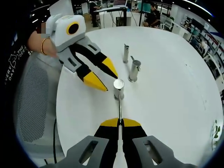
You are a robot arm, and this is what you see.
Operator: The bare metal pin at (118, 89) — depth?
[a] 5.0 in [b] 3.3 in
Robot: a
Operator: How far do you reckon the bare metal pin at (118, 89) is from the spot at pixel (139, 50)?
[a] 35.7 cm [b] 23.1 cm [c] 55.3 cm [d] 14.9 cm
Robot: b
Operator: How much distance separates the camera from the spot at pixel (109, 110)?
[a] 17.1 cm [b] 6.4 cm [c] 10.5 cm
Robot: a
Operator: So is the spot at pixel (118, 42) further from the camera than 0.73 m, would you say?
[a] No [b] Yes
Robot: a
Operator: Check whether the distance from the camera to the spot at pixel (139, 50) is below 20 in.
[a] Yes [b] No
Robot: a
